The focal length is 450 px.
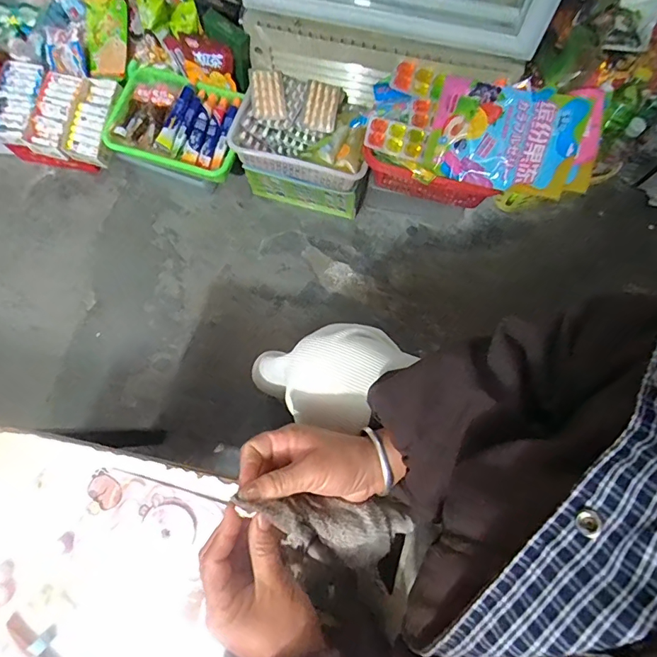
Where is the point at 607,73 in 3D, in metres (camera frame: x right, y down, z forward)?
(0.486, -0.443, 0.778)

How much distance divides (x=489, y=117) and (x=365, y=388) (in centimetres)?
57.0

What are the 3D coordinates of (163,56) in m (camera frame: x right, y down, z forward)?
(-0.333, -0.551, 0.904)

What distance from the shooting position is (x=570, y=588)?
184mm

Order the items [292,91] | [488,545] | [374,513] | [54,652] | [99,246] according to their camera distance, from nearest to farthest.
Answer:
1. [488,545]
2. [374,513]
3. [54,652]
4. [292,91]
5. [99,246]

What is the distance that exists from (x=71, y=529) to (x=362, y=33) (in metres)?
0.84

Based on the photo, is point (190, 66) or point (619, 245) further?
point (619, 245)

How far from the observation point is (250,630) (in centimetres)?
30.1

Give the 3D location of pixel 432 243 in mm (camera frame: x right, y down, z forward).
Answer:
(227, -186, 973)

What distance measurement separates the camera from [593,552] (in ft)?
0.61

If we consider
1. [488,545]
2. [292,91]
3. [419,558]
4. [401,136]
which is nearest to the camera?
[488,545]

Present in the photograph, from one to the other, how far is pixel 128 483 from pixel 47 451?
3.76 inches

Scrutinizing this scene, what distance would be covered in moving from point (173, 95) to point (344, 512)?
88.2 cm

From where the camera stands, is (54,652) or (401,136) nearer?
(54,652)

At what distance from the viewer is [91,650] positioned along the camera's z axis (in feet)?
1.41

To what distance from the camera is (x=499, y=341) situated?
1.255ft

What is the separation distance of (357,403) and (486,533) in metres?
0.20

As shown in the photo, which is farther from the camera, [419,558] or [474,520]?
[419,558]

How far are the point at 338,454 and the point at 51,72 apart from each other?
102.8 cm

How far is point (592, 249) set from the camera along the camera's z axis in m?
1.03

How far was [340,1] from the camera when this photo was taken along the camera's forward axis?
30.11 inches

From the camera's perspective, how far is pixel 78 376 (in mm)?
926

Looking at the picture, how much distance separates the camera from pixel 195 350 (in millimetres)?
938
